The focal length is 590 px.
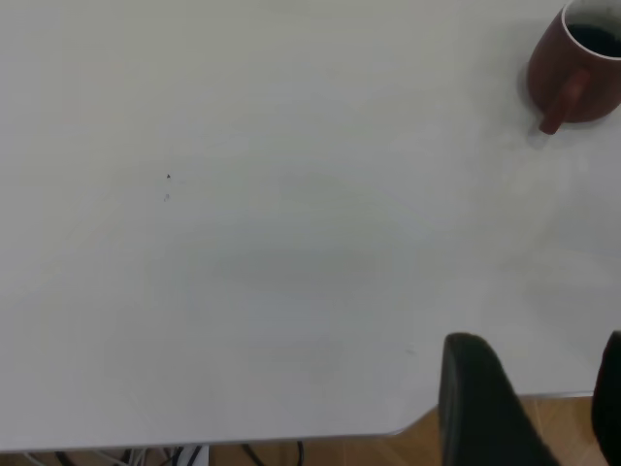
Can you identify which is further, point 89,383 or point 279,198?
point 279,198

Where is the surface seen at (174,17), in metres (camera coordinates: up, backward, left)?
(0.230, -0.621, 0.148)

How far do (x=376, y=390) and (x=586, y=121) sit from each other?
0.328 m

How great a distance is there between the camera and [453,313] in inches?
19.21

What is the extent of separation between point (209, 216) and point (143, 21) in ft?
0.787

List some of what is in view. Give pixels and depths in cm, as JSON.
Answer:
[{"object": "cup", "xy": [574, 68], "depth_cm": 50.8}]

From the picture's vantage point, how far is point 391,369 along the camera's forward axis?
1.536ft

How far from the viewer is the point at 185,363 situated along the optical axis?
46.9 centimetres

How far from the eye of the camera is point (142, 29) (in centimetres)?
61.3

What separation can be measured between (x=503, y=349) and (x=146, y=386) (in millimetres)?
281

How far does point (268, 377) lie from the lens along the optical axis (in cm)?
46.5

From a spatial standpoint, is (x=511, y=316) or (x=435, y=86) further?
(x=435, y=86)

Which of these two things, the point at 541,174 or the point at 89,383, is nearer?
the point at 89,383

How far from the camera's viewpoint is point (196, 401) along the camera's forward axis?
0.457 metres

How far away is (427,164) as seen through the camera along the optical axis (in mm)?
548

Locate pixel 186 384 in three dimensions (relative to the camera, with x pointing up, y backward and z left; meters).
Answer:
(-0.112, -0.462, 0.101)

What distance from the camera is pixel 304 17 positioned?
24.51 inches

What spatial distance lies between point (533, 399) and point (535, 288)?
0.296ft
